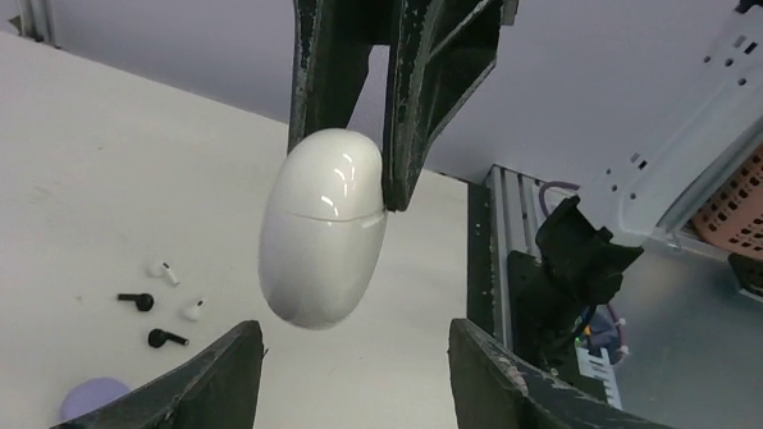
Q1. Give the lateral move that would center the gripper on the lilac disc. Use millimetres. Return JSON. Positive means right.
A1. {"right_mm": -193}

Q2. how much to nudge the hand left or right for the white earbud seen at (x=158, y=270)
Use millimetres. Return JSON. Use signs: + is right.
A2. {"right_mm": -189}

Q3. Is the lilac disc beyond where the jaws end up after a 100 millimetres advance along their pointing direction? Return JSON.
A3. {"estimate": false}

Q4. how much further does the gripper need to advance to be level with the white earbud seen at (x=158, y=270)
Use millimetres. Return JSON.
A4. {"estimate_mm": 218}

